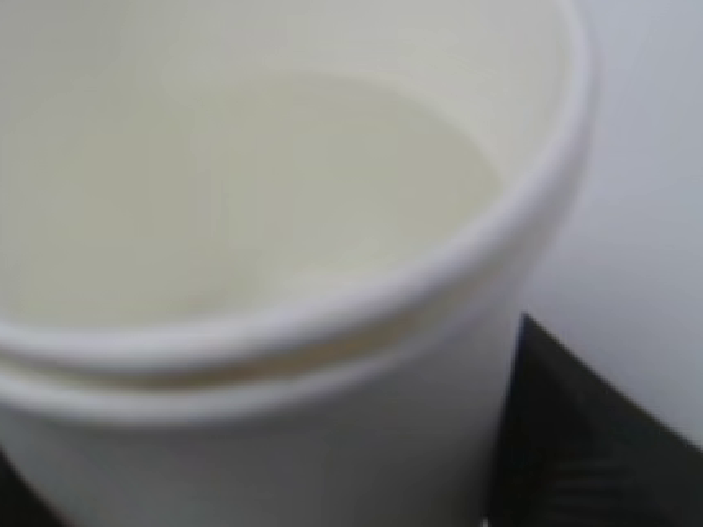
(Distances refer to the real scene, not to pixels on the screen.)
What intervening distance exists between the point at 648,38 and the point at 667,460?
223mm

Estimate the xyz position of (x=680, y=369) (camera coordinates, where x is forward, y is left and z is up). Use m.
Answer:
(0.177, -0.068, -0.022)

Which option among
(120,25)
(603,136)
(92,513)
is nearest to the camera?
(92,513)

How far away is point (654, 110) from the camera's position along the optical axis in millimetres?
242

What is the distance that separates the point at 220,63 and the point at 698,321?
12.7cm

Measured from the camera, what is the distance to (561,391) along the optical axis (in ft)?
0.30

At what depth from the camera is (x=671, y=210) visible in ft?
0.69

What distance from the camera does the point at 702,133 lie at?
0.760ft

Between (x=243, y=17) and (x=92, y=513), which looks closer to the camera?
(x=92, y=513)

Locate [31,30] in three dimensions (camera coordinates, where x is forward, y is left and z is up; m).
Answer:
(0.097, 0.040, 0.029)

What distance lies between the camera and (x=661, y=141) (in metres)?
0.23

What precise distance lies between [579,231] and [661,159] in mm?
37

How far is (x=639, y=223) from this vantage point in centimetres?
21.0

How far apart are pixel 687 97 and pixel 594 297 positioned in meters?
0.09

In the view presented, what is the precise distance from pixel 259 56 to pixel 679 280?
0.13m

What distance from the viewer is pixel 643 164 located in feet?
0.74

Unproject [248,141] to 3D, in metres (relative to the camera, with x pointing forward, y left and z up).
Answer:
(0.119, 0.015, 0.018)

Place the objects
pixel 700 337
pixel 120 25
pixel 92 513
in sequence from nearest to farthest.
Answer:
pixel 92 513 < pixel 120 25 < pixel 700 337

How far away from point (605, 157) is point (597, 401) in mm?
154

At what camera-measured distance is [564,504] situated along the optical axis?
0.09m

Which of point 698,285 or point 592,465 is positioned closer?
point 592,465

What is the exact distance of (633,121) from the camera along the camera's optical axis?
240mm

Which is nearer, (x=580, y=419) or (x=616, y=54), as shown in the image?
(x=580, y=419)
